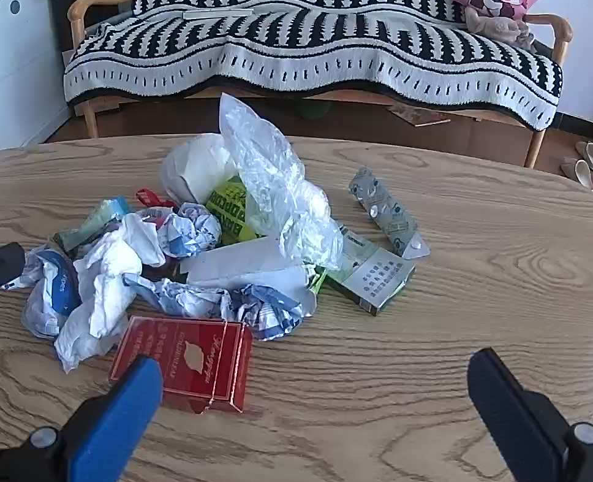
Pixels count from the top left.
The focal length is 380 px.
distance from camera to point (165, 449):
20.2 cm
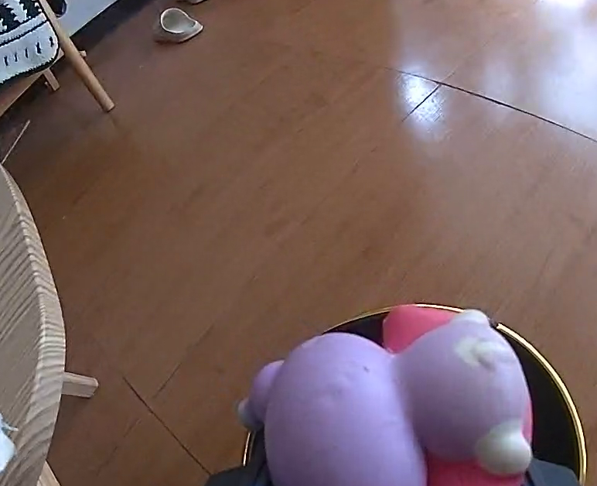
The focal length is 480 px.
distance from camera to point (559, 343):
53.6 cm
